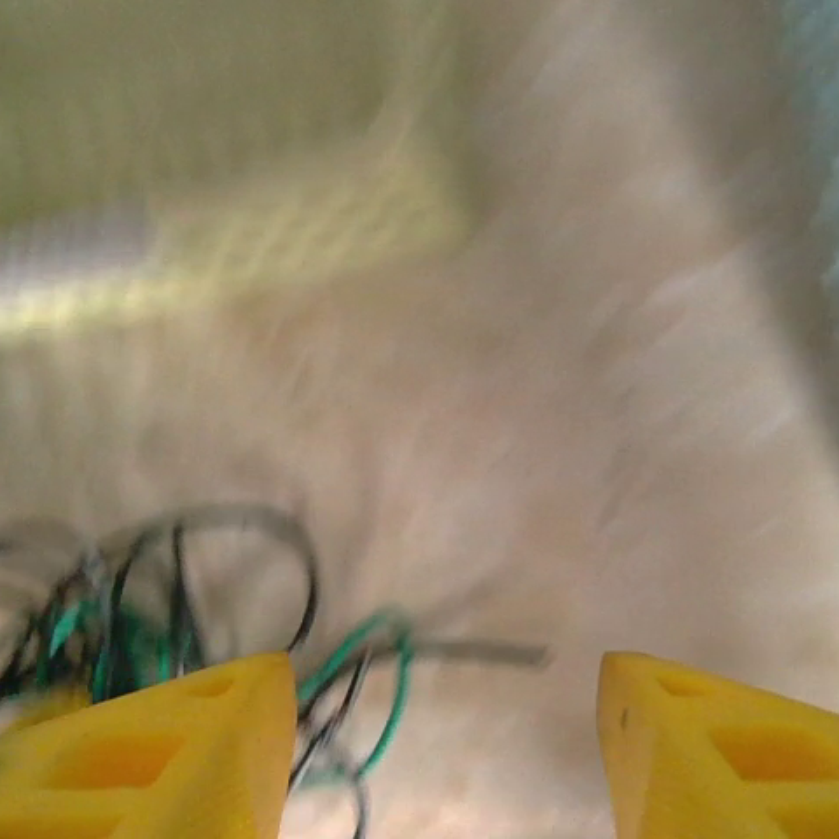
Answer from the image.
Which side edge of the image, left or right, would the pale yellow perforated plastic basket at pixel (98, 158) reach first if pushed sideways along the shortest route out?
left
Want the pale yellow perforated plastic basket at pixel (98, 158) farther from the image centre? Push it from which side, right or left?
right
